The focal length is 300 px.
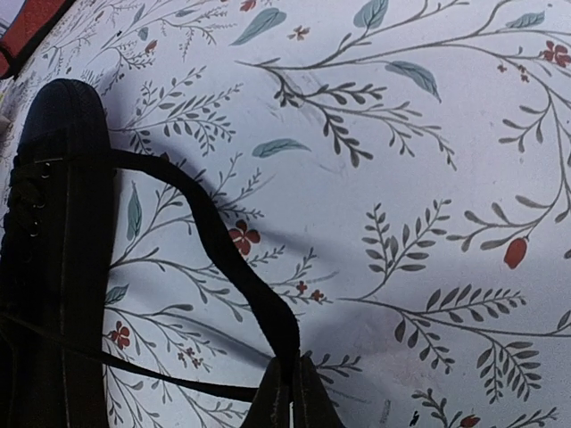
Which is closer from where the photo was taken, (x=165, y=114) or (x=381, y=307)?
(x=381, y=307)

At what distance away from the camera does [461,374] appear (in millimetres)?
80

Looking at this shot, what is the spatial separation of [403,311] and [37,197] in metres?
0.180

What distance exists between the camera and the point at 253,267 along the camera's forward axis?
0.376 ft

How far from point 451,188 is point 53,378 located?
203 mm

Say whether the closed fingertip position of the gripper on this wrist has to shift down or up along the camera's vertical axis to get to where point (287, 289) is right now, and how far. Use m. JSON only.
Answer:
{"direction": "up", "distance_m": 0.024}

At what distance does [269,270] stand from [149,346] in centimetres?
7.3

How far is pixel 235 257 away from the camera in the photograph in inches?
4.63

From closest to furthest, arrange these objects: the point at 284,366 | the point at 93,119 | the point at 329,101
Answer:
the point at 284,366 → the point at 329,101 → the point at 93,119

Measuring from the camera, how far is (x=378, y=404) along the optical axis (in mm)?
87

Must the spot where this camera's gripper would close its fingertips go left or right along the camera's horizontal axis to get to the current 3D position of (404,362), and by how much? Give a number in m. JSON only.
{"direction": "right", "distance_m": 0.038}

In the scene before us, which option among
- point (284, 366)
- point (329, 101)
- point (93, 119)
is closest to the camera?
point (284, 366)

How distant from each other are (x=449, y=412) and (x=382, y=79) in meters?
0.128

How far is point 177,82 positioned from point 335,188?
113 millimetres

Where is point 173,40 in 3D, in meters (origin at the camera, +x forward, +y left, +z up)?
(0.169, 0.075, 0.113)

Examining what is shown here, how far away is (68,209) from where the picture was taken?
125 mm

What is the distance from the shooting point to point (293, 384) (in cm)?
7.8

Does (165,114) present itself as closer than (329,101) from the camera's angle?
No

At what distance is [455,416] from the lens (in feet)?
0.251

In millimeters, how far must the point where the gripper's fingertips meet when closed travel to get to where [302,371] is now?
16

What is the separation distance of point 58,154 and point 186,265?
0.095m

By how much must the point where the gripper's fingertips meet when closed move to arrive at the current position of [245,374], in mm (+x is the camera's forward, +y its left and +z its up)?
(13, 17, -11)

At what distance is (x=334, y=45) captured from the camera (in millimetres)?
124

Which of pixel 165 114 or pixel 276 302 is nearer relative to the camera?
pixel 276 302

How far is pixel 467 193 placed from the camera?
0.302 feet

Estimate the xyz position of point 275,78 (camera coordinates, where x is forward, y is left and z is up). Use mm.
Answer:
(131, 5, 62)

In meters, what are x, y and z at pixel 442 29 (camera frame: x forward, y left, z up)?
(0.106, -0.070, 0.081)
